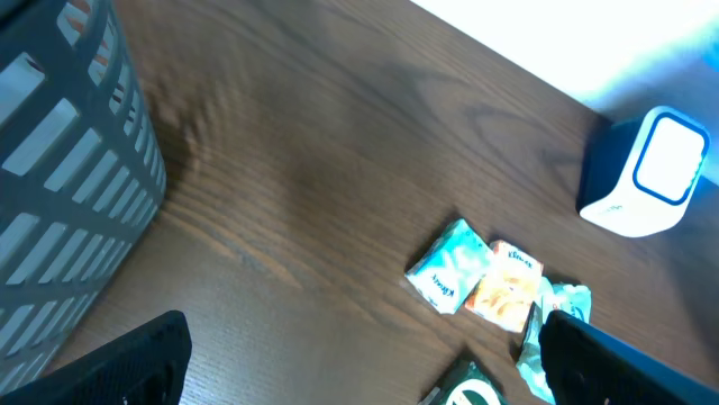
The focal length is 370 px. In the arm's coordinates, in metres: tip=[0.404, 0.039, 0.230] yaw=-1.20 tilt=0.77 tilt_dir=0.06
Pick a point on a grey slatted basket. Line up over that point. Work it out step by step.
Grey slatted basket: pixel (83, 176)
Spot straight below the gripper: (281, 311)
Gap right in the image ≈ -0.105 m
Gap up in the image ≈ 0.061 m
Image right, in the arm's axes = (cos(yaw), sin(yaw)) = (cos(-1.20), sin(-1.20)) = (0.362, -0.932)
Image up, in the arm's axes = (-sin(yaw), cos(yaw)) = (0.932, 0.362)
Move = gap right · image right + gap up · image up = -0.105 · (0.362, -0.932) + 0.061 · (0.932, 0.362) = (0.019, 0.120) m
Target = tip + move = (0.404, 0.039) + (0.019, 0.120) = (0.423, 0.159) m
Distance to move = √(0.019² + 0.120²) = 0.121 m
Already lined up (within 0.02 m)? 0.121 ≥ 0.02, so no
